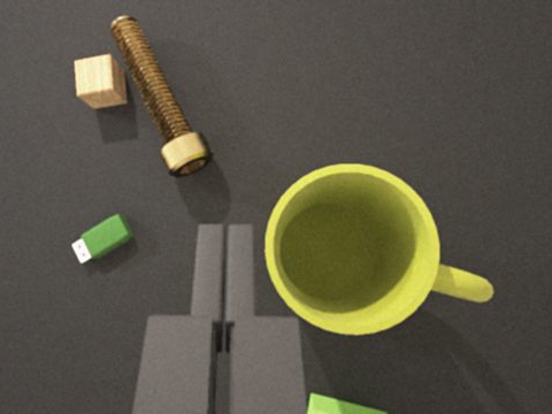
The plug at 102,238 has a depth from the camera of 25 cm.
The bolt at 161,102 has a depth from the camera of 25 cm.
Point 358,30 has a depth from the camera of 27 cm.
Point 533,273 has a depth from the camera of 25 cm.
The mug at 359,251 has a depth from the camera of 25 cm.
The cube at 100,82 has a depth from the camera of 25 cm.
